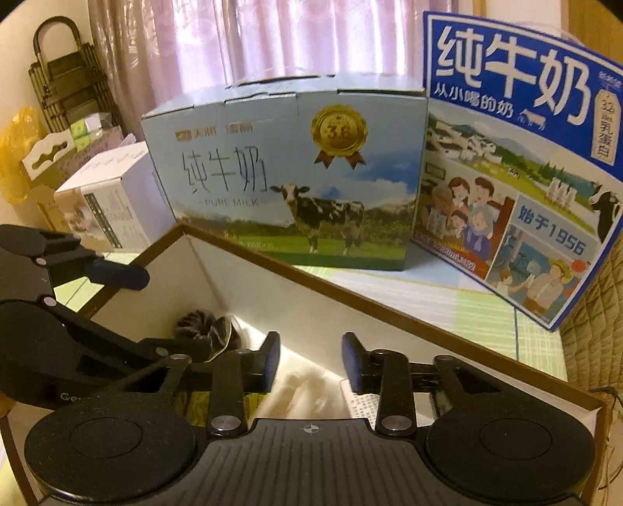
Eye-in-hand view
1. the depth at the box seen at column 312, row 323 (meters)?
0.209m
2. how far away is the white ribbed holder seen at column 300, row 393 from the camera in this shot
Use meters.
0.239m
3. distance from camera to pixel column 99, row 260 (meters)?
0.167m
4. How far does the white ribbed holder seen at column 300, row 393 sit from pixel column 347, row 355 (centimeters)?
14.8cm
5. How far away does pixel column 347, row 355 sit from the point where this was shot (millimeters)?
113mm
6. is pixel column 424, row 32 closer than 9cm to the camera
no
